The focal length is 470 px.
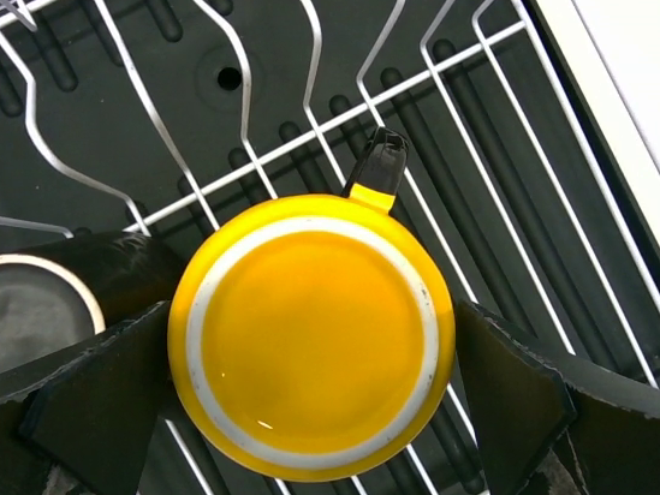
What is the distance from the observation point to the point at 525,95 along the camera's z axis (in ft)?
0.75

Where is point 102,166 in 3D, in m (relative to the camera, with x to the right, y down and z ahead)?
(-0.115, -0.041, 0.238)

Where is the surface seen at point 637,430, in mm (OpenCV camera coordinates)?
(43, 25, 63)

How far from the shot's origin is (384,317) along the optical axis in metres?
0.13

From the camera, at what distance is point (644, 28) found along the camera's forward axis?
10.49 inches

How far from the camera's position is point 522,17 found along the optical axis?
0.23 meters

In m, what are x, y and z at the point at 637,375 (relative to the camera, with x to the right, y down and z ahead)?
(0.153, 0.064, 0.226)

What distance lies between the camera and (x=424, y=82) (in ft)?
0.75

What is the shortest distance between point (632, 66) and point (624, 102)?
0.02m

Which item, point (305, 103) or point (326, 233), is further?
point (305, 103)

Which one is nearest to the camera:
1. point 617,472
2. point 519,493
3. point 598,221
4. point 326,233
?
point 617,472

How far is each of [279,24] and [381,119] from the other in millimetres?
72

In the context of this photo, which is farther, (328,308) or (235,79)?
(235,79)

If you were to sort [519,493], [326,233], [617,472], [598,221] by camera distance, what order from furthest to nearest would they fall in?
[598,221], [326,233], [519,493], [617,472]

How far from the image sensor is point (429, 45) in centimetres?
23.2

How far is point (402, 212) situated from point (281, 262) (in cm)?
12.1

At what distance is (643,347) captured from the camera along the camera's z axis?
22.7cm

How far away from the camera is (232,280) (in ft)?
0.41

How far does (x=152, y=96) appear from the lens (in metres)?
0.24

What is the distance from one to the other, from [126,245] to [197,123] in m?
0.09

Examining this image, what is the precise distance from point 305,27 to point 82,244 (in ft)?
0.51

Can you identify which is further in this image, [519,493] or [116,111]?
[116,111]
